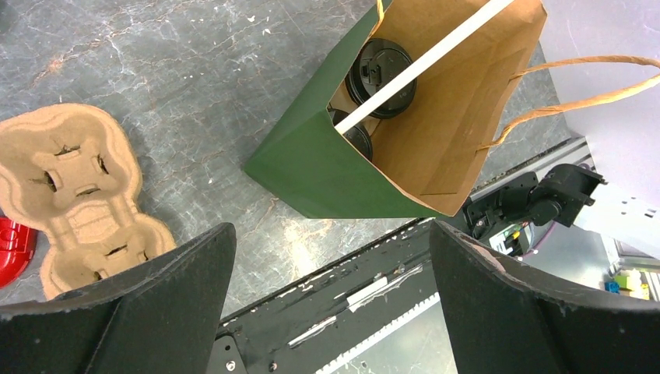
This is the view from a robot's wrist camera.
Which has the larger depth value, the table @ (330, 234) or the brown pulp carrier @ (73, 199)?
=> table
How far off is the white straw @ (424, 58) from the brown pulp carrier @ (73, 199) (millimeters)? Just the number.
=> 361
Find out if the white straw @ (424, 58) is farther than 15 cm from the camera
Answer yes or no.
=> yes
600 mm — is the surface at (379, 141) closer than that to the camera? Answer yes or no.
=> yes
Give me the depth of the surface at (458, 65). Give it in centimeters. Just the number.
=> 36.2
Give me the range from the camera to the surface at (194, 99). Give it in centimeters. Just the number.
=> 41.5
